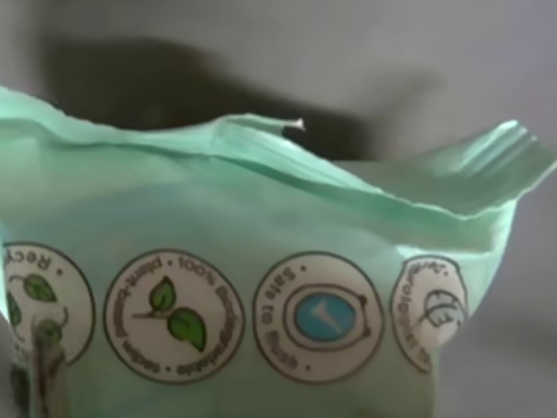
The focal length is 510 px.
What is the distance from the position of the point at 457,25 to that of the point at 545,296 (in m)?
0.062

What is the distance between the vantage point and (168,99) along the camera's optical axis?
95 mm

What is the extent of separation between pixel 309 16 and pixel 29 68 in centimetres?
5.2

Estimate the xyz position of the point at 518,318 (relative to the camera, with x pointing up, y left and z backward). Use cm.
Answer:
(-2.4, -5.3, -12.0)

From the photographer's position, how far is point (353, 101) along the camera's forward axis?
9.9cm

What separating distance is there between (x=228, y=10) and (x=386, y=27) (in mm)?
28

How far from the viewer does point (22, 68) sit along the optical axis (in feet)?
0.295

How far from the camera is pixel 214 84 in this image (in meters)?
0.095

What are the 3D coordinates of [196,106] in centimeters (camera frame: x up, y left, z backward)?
(1.9, 1.6, -9.6)

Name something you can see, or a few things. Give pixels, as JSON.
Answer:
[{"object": "pale green packet", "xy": [209, 227]}]

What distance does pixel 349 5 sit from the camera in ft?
0.304

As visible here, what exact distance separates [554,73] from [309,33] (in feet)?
0.149

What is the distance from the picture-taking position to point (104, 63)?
9.1 centimetres

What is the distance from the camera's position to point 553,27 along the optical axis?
0.098 metres

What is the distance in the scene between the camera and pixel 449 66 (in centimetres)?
9.8
